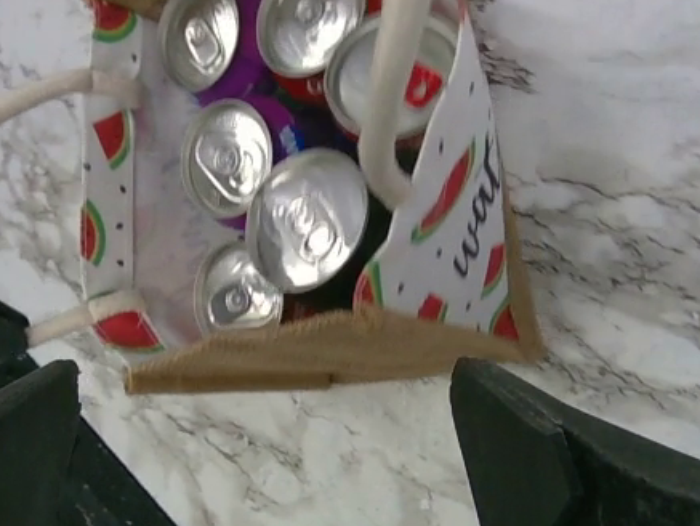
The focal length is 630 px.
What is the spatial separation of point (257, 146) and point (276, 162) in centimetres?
1.5

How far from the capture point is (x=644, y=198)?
31.0 cm

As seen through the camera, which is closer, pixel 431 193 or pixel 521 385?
pixel 521 385

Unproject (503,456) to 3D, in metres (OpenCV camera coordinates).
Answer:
(0.028, 0.036, 0.117)

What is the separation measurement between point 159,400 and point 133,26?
10.99 inches

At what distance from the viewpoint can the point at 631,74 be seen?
0.32 metres

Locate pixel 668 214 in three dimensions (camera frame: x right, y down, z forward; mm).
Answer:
(147, -22, 305)

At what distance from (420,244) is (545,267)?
0.14 m

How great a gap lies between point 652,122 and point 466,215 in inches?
5.19

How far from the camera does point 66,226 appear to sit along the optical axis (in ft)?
1.76

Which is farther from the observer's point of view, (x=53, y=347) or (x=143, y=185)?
(x=53, y=347)

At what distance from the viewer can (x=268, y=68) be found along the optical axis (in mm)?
283

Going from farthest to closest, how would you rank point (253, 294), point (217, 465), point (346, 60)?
1. point (217, 465)
2. point (253, 294)
3. point (346, 60)

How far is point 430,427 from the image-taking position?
35.9 centimetres

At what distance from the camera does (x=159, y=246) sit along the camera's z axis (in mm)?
323

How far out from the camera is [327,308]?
0.841 ft

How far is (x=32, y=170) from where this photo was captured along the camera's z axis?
0.57 metres

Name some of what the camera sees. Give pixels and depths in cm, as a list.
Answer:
- tan canvas bag (308, 355): 24.5 cm
